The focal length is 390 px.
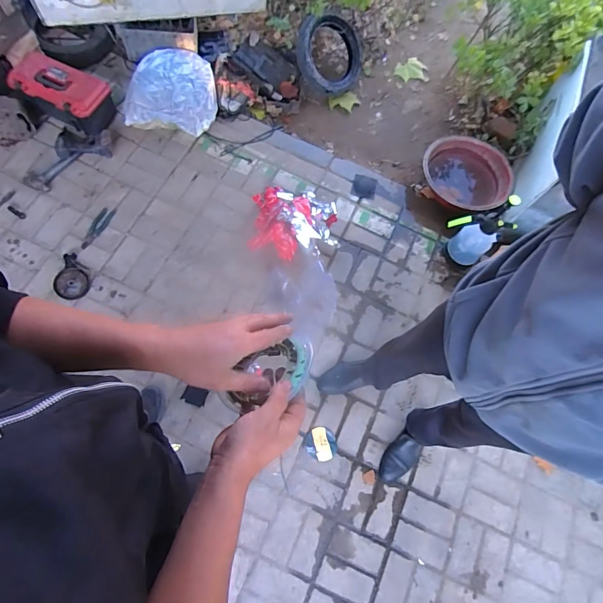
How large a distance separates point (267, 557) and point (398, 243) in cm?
125.7

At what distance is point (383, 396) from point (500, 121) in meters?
1.464

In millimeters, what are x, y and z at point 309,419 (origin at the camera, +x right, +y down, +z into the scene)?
(30, 419, 1381)

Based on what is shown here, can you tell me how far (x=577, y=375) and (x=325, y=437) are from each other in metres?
1.029

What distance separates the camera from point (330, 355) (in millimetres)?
1445

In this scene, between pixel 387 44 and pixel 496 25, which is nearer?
pixel 496 25

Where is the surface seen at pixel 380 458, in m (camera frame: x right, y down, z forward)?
(0.272, 0.542, 1.347)

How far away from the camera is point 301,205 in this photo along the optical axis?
4.974 ft

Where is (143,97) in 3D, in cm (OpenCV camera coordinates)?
(-66.0, -85.3, 162.5)

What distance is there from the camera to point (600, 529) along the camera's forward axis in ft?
4.401

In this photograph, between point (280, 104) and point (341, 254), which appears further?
point (280, 104)

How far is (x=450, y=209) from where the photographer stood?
5.551 feet

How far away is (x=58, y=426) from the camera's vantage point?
0.772 ft

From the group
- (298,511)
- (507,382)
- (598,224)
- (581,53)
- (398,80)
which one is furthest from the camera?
(398,80)

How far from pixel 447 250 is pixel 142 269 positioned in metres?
1.261

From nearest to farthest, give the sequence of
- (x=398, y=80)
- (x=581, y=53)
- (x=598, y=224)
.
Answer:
(x=598, y=224) < (x=581, y=53) < (x=398, y=80)

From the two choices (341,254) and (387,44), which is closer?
(341,254)

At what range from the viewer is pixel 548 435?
0.572 metres

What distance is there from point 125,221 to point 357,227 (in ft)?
3.123

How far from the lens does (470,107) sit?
1.877m

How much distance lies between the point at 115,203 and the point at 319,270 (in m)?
0.871

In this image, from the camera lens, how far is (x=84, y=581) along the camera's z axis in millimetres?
193

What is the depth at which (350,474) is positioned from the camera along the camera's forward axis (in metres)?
1.337
